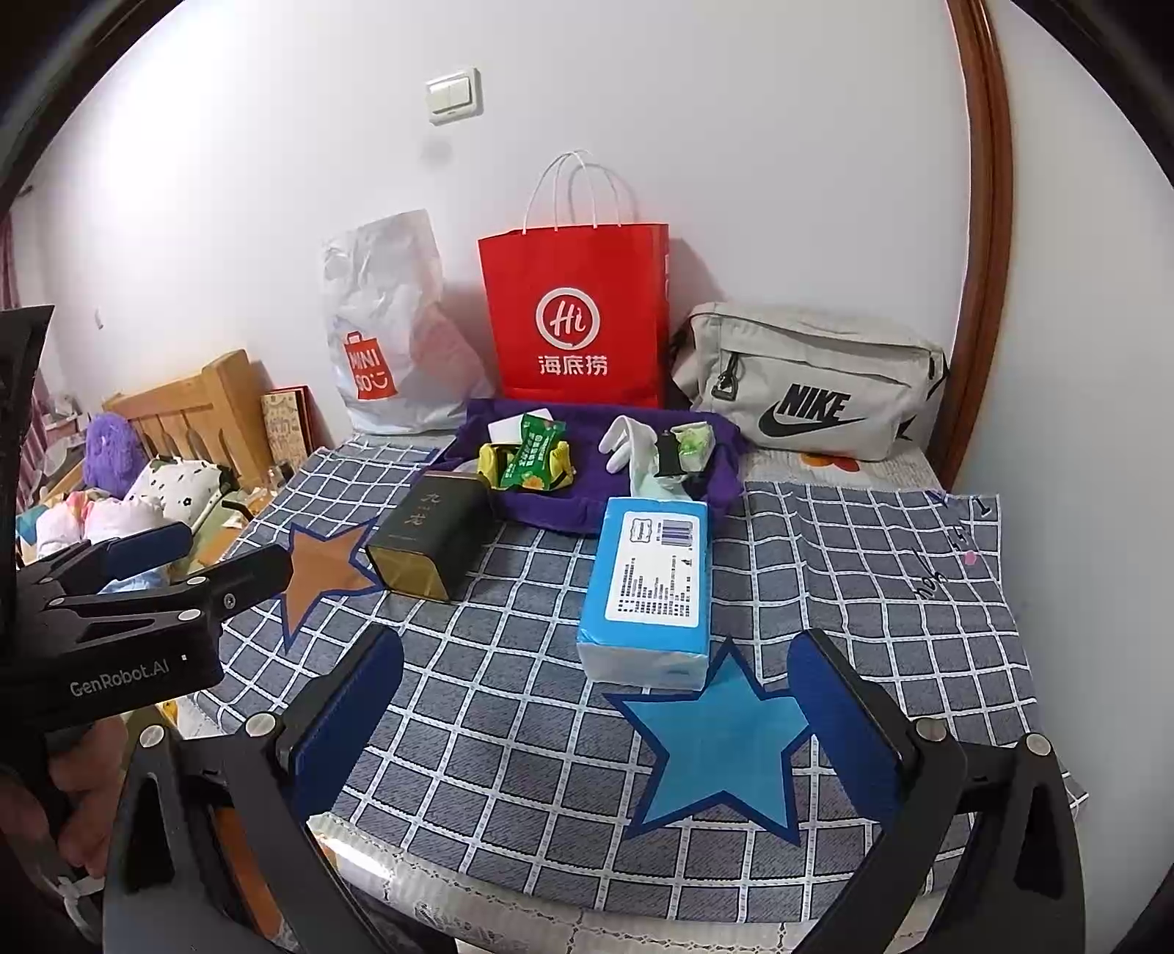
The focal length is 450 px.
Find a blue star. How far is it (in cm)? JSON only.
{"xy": [723, 743], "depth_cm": 26.7}
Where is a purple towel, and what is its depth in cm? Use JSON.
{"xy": [577, 508], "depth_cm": 42.9}
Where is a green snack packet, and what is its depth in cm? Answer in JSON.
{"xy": [527, 472], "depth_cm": 48.0}
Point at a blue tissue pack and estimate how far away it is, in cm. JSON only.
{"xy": [646, 607], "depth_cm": 30.3}
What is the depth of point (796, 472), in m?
0.52
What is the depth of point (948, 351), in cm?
53.7
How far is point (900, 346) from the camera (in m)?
0.46
